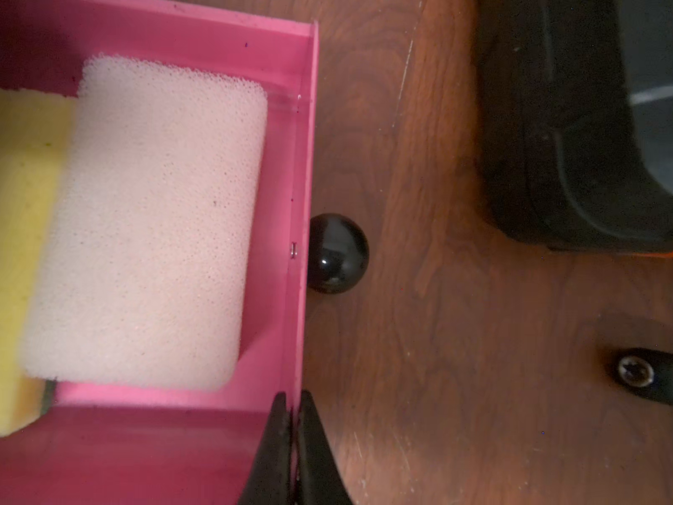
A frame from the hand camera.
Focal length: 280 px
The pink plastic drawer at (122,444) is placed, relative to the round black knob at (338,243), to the left in this shot.
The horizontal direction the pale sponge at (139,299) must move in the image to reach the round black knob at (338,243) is right.
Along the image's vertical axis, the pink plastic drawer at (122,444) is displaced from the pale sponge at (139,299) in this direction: down.
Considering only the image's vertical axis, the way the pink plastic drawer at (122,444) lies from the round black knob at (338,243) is down.
